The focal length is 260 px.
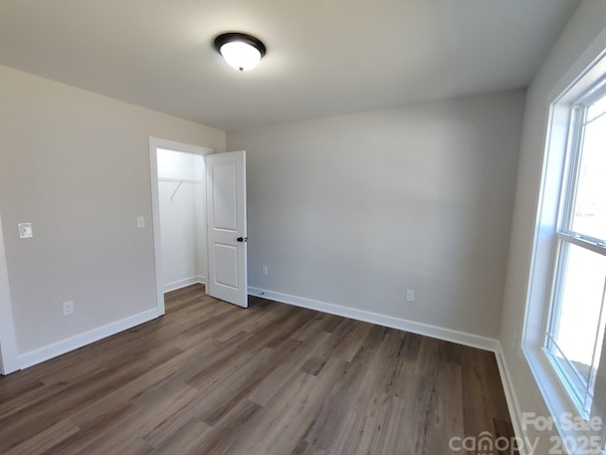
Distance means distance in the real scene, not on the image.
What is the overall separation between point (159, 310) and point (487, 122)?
161 inches

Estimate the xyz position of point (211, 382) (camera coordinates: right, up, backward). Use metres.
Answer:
(-0.74, -1.25, -2.12)

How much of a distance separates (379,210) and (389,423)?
199cm

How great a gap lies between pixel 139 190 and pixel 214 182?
968 millimetres

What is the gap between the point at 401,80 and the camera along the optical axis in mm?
2218

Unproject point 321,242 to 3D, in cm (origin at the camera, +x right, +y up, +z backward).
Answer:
(25, -20, -343)

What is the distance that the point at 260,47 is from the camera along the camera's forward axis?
1.73 meters

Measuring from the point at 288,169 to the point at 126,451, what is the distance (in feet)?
9.98

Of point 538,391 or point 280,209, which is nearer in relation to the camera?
point 538,391

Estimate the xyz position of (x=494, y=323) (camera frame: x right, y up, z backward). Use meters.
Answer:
(1.87, -0.94, -2.55)

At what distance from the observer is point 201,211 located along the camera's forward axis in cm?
455

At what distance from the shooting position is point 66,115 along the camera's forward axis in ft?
8.03

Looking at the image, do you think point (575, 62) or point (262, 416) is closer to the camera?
point (575, 62)

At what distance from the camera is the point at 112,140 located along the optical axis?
2.78 meters

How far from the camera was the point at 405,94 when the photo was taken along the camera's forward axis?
2.50 meters

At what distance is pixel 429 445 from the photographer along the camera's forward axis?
1.57 meters

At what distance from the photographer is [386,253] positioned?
9.89 feet

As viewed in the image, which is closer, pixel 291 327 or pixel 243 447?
pixel 243 447

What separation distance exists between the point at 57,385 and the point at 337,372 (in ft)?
7.35

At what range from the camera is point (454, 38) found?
1.64 meters

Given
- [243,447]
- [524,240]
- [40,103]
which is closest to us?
[243,447]

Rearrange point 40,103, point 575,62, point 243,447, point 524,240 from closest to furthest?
point 575,62, point 243,447, point 524,240, point 40,103

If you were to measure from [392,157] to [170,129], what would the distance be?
2.67 metres
